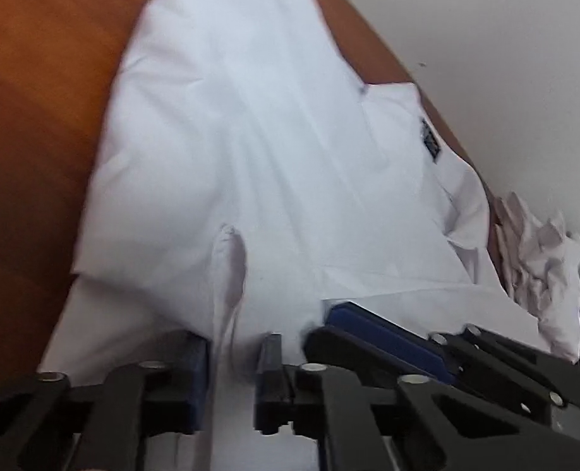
Measure point (116, 393) to point (543, 142), straight line. Measure in m. No need to be exact.
Around 0.66 m.
Distance of point (193, 305) from camera < 0.3 m? Return a boolean.
True
What distance is point (31, 284) from the camera at (m)? No need to be exact.
Around 0.13 m.
Which is the closer of the two, point (116, 393) or point (153, 155)?
Point (116, 393).
Measure the straight-line distance from point (31, 284) to point (47, 220). Measure in m. No need to be exact.
Around 0.02 m.
